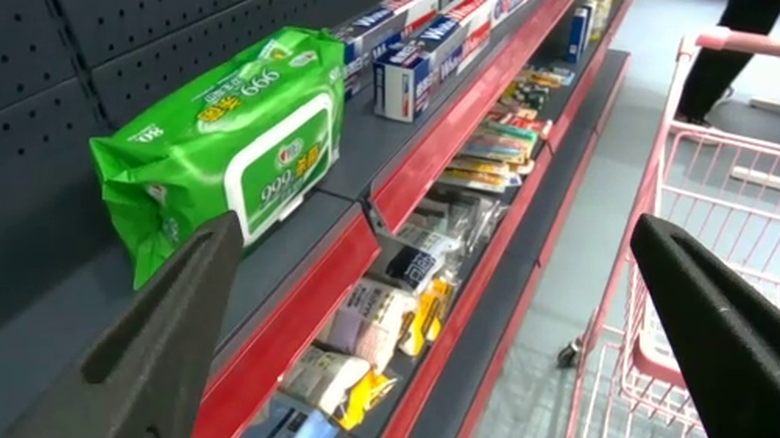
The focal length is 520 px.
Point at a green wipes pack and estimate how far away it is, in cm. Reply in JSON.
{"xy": [226, 148], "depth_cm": 31.1}
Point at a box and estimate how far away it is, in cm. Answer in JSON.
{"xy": [418, 64], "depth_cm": 48.3}
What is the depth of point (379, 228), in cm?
43.3
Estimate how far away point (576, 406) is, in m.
1.19
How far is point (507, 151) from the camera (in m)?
1.17
